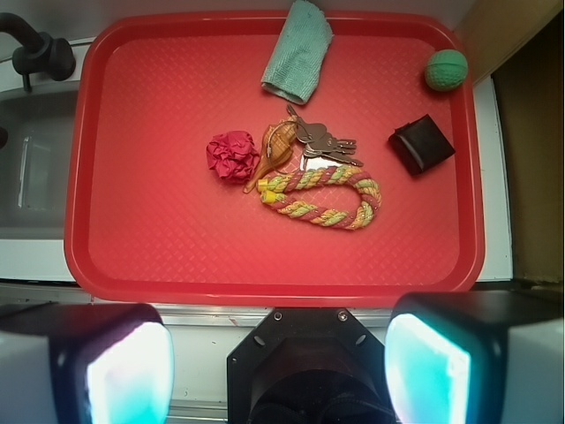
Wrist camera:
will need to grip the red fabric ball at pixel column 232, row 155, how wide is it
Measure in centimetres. 5.0 centimetres
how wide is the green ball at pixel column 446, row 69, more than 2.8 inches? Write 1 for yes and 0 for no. 0
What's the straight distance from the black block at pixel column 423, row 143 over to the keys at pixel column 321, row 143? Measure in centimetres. 9.6 centimetres
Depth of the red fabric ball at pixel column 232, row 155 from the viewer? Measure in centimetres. 26.5 centimetres
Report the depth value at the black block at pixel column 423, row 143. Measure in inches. 10.6 inches
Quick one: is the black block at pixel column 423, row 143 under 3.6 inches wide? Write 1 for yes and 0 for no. 1
